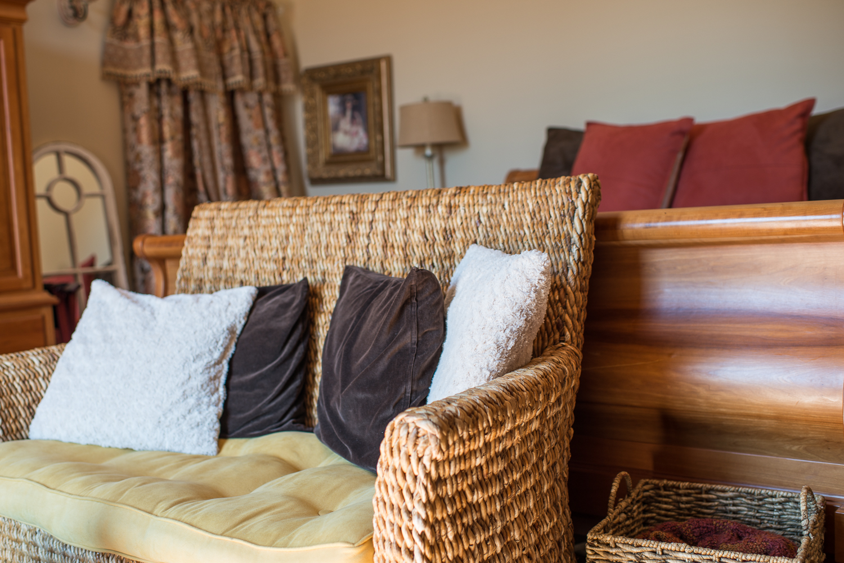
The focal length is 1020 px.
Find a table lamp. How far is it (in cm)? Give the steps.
Location: (429, 129)
Edge pixels: (423, 99), (442, 187)
Size in the image = √((442 − 423)² + (187 − 99)²) = 90 px
Actual size ≈ 39.7 cm
Depth = focal length × actual size ÷ size in the image = 1020 × 39.7 ÷ 90 = 449.9 cm
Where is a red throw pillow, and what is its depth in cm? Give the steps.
Location: (746, 158)
Edge pixels: (677, 187), (805, 135)
Size in the image = √((805 − 677)² + (187 − 135)²) = 138 px
Actual size ≈ 44.8 cm
Depth = focal length × actual size ÷ size in the image = 1020 × 44.8 ÷ 138 = 331.1 cm
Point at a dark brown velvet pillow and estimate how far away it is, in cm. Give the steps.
Location: (376, 357)
Edge pixels: (344, 456), (413, 268)
Size in the image = √((413 − 344)² + (456 − 268)²) = 200 px
Actual size ≈ 43.7 cm
Depth = focal length × actual size ÷ size in the image = 1020 × 43.7 ÷ 200 = 222.9 cm
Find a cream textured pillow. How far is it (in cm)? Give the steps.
Location: (144, 372)
Edge pixels: (30, 434), (256, 292)
Size in the image = √((256 − 30)² + (434 − 292)²) = 267 px
Actual size ≈ 63.7 cm
Depth = focal length × actual size ÷ size in the image = 1020 × 63.7 ÷ 267 = 243.3 cm
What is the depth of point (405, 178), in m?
4.95
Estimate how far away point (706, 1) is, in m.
4.04
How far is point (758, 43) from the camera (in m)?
3.96
